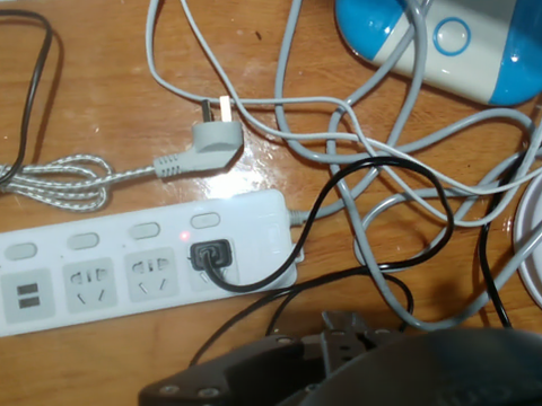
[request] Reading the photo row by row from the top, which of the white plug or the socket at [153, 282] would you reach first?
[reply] the white plug
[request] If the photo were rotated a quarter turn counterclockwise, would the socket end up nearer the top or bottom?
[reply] bottom
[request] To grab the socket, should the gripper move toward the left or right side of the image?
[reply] left
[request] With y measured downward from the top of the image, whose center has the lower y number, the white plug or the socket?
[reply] the white plug
